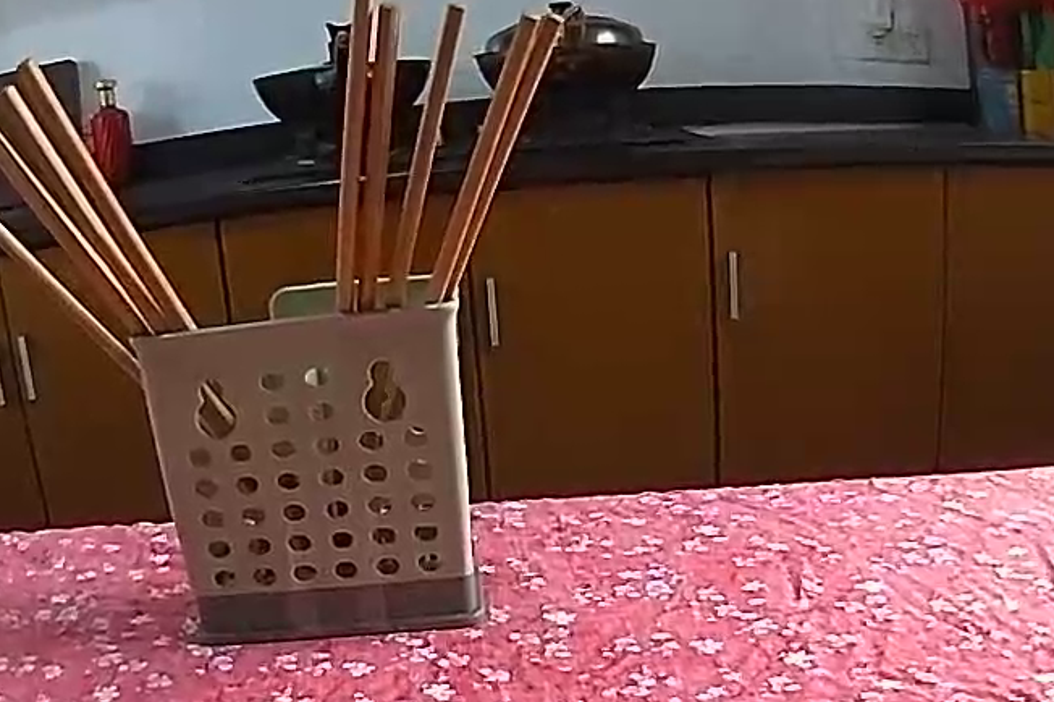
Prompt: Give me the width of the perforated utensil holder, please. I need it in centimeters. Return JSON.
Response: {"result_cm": 12.7}

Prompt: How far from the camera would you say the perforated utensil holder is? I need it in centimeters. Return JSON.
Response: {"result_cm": 40.2}

